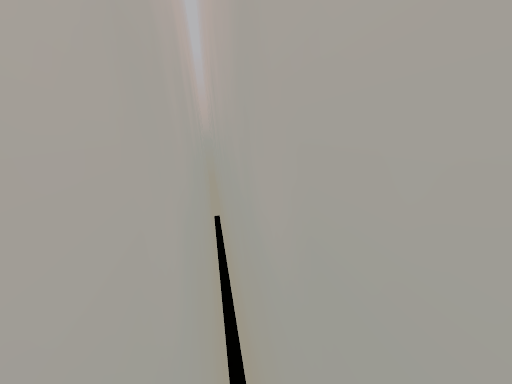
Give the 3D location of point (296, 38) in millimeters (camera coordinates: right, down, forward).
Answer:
(22, -83, 136)

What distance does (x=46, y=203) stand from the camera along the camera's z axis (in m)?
0.070

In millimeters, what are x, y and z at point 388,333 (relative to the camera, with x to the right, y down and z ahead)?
(46, 50, 88)

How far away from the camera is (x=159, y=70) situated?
0.301 meters

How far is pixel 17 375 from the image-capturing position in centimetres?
5.4

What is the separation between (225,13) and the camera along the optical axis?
1.348ft

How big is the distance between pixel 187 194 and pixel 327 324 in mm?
352

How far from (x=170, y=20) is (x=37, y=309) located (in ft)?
2.062

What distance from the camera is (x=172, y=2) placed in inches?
26.01

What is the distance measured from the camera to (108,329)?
9.7 centimetres

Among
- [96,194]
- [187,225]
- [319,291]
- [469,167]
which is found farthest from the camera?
[187,225]

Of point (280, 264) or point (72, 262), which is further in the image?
point (280, 264)

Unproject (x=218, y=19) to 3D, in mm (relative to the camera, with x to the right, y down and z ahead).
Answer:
(-79, -366, 533)

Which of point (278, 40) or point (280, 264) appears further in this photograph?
point (280, 264)

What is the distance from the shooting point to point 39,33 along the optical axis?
7.7cm

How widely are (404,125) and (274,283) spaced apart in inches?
9.57

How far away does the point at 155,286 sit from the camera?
0.170 metres

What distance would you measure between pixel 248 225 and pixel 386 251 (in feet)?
1.230

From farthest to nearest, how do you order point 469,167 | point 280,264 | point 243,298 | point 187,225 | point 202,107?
point 202,107 > point 243,298 > point 187,225 > point 280,264 > point 469,167

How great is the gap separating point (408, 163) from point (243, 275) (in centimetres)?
69.0

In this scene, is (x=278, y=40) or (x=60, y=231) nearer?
(x=60, y=231)

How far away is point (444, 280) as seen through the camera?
6.3cm

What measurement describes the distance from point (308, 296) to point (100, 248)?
0.129 meters
